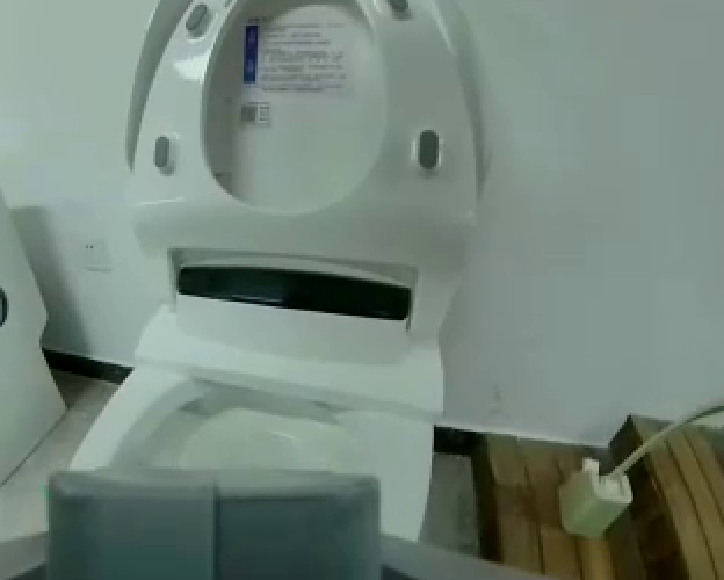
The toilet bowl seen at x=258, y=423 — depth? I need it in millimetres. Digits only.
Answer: 488
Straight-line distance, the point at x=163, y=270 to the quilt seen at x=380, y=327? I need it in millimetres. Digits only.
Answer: quilt not visible
